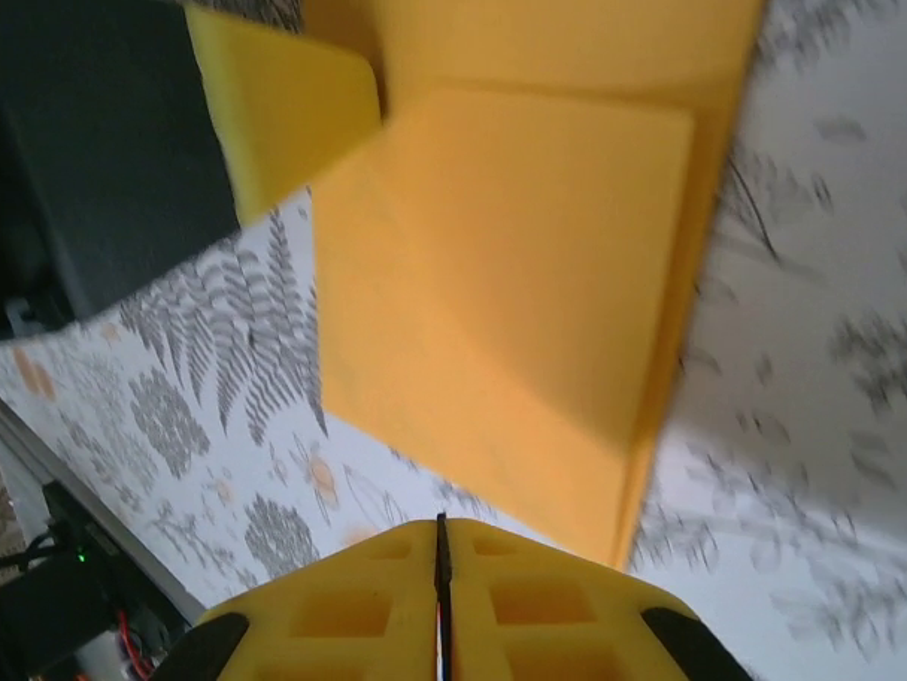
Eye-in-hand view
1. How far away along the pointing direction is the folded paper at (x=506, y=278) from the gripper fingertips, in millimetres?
39 millimetres.
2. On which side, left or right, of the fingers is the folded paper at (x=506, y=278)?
Right.
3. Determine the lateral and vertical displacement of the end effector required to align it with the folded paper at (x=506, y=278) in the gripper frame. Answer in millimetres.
Right: 13 millimetres, up: 31 millimetres.
